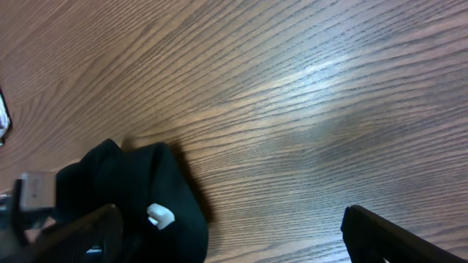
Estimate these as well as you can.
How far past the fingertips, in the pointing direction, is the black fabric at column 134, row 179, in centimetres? 15.5 centimeters or so.
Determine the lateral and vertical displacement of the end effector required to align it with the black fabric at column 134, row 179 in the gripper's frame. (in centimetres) Go 11.5 centimeters to the left and 9.5 centimeters down.
